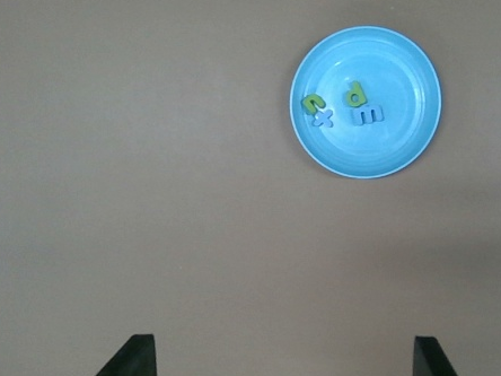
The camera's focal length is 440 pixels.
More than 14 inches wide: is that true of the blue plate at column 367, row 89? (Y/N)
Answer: N
